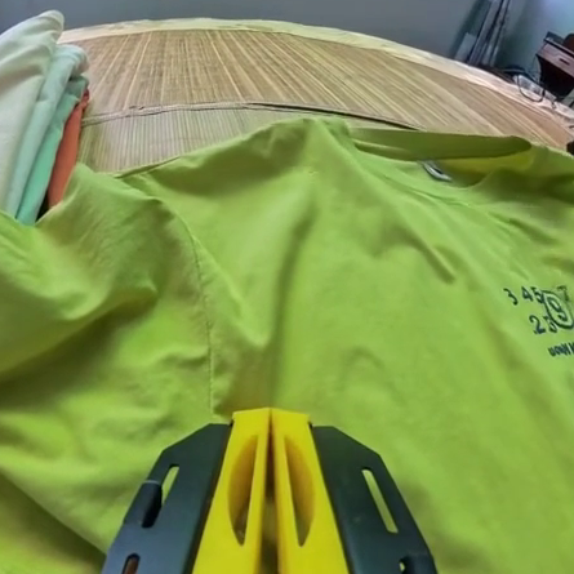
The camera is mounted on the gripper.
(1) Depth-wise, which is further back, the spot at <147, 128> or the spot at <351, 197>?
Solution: spot at <147, 128>
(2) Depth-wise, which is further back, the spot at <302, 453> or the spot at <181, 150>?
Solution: spot at <181, 150>
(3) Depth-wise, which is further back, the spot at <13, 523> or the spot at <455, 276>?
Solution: spot at <455, 276>
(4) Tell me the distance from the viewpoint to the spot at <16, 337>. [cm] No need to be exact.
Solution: 13
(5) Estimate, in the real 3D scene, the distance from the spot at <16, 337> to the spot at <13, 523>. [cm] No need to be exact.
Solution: 8
